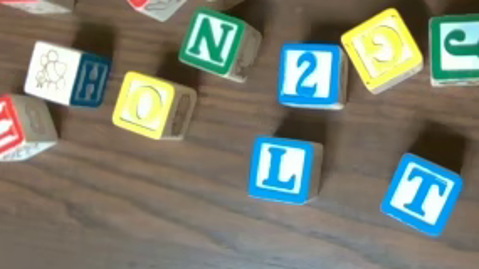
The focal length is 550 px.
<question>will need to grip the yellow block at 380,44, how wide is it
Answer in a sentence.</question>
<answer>The estimated width of the yellow block at 380,44 is 3.0 cm.</answer>
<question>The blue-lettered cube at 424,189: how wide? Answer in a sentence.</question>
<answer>To grasp the blue-lettered cube at 424,189, the gripper must open about 3.0 cm.</answer>
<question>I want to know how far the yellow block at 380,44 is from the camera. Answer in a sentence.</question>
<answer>From where the picture was taken, the yellow block at 380,44 is about 26.2 cm away.</answer>
